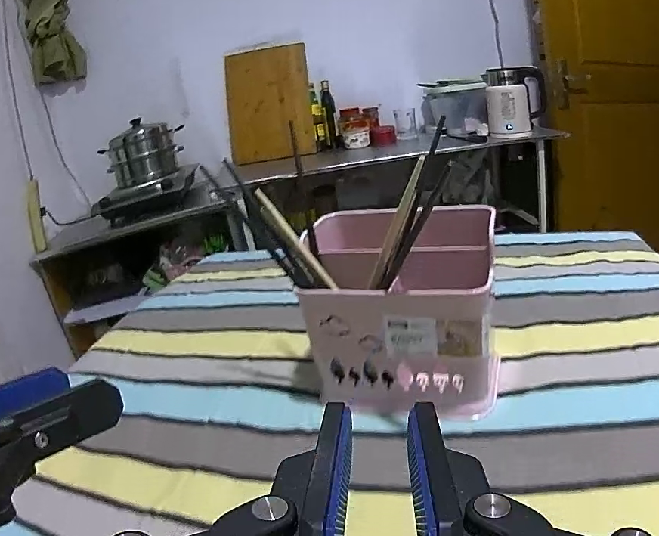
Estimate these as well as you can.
Find the depth of the surface at (137, 274). A rough figure will do. -> The camera is separated from the surface at (137, 274) by 5 ft.
Find the depth of the surface at (486, 109). A rough figure will do. -> The camera is separated from the surface at (486, 109) by 5 ft.
Find the depth of the surface at (26, 172). A rough figure will do. -> The camera is separated from the surface at (26, 172) by 4 ft.
Find the depth of the surface at (543, 98). A rough figure will do. -> The camera is separated from the surface at (543, 98) by 4 ft.
Find the depth of the surface at (641, 115). A rough figure will do. -> The camera is separated from the surface at (641, 115) by 5 ft.
